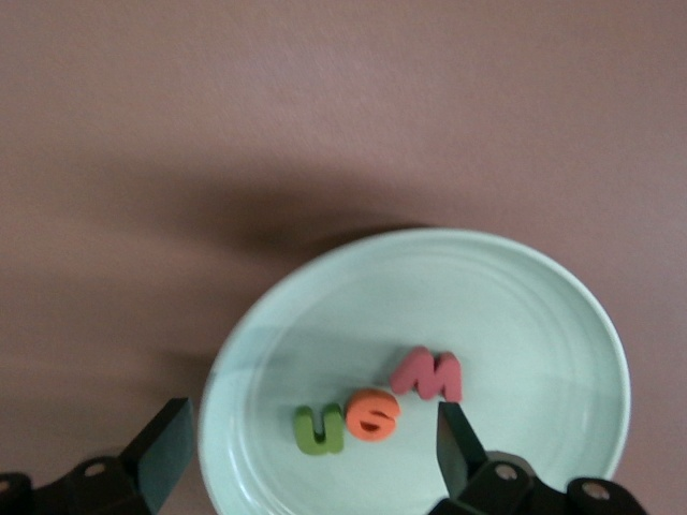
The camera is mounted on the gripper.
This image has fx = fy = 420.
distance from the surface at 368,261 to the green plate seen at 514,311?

7.7cm

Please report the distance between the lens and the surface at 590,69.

17.9cm

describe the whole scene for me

A pale mint plate holds three letter-shaped pieces: a green U, an orange piece that looks like an S, and a reddish-pink M. Two black gripper fingers come in from the bottom edge, one left of the plate and one over it. A soft shadow falls on the bare brownish surface to the upper left.

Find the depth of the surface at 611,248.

20.0cm

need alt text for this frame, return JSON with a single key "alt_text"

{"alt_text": "Three colored letter pieces on a pale green plate, with black gripper jaws at the bottom of the frame"}

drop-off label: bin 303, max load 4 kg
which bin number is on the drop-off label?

The label says bin 303.

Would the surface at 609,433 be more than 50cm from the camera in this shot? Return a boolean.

false

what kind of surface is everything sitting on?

It's a plain, smooth pinkish-brown surface.

